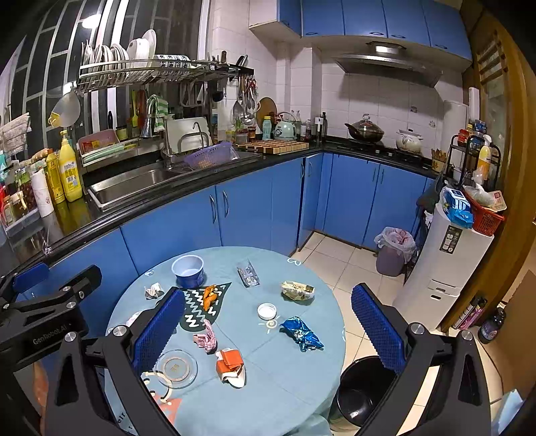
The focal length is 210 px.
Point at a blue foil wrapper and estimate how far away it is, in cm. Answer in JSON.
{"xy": [301, 333], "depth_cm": 35.2}
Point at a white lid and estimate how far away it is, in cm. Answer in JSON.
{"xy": [267, 311], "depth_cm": 42.0}
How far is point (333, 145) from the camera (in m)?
1.63
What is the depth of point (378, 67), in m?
1.22
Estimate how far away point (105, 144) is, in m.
0.66
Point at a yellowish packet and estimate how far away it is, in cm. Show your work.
Location: (297, 290)
Opposite edges: (281, 288), (314, 295)
Apparent span = sqrt((314 - 281)^2 + (295 - 288)^2) = 34 px
Real span ≈ 7.6 cm
Depth = focal length * real span / apparent span = 210 * 7.6 / 34 = 46.9 cm
